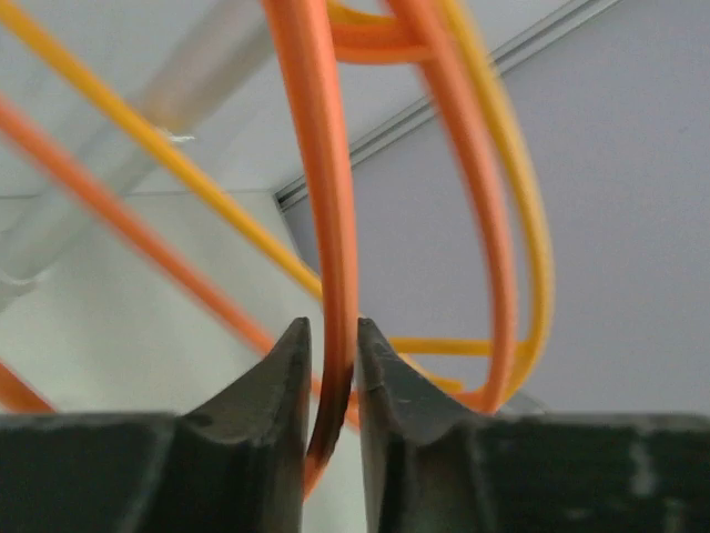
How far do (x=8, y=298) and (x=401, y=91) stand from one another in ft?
1.806

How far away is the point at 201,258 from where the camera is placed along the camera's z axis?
2.068 ft

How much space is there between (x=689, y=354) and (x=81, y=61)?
28.90 inches

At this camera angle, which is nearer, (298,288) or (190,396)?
(190,396)

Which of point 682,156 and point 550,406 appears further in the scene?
point 550,406

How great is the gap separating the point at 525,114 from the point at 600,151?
0.359ft

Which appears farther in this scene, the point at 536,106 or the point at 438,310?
the point at 438,310

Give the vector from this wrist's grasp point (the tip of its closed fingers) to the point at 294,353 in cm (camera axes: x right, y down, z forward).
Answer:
(-0.7, 0.1, -4.2)

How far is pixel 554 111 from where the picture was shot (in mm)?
648

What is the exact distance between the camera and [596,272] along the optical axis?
25.80 inches

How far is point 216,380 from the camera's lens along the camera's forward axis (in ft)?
1.889

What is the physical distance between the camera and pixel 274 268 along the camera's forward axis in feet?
2.445

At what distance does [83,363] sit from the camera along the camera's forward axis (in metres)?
0.455

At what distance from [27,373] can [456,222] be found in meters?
0.573

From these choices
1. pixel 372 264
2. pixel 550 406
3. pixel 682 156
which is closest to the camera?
pixel 682 156

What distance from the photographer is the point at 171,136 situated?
0.156 metres

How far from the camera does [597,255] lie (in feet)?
2.136

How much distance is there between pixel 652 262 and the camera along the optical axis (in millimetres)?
623

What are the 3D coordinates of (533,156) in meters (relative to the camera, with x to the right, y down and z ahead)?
(0.246, -0.153, 0.667)

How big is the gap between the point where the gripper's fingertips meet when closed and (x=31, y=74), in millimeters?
305

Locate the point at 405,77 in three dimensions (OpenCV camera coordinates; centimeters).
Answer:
(6.5, -24.4, 61.7)

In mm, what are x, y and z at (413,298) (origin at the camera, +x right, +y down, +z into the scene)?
(94, 52, 783)

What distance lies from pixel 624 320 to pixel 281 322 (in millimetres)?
476

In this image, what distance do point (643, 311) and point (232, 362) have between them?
542 millimetres

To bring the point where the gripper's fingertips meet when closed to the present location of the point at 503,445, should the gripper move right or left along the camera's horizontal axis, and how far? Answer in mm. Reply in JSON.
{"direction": "right", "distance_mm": 17}

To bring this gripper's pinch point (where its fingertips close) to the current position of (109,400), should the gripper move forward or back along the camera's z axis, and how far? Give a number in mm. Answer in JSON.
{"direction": "forward", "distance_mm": 312}

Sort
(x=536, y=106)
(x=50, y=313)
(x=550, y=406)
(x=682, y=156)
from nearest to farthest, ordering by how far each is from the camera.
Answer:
(x=50, y=313) → (x=682, y=156) → (x=536, y=106) → (x=550, y=406)
